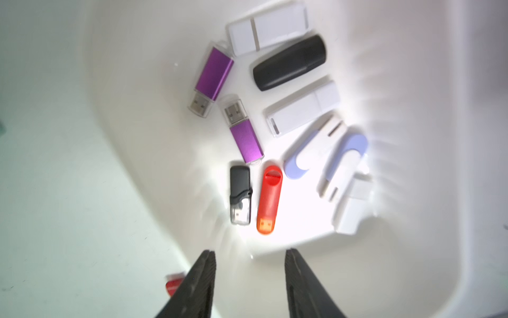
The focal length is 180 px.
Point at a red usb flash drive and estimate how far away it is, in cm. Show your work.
Location: (272, 176)
Endpoints: (263, 234), (274, 165)
Apparent span = sqrt((274 - 263)^2 + (234 - 165)^2) = 70 px
Actual span: about 6.4 cm
Depth = focal length * actual span / apparent span = 180 * 6.4 / 70 = 16.5 cm
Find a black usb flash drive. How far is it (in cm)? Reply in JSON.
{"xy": [304, 55], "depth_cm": 12.4}
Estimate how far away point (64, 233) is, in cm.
19.1
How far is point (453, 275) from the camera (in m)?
0.11
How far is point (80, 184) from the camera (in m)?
0.17
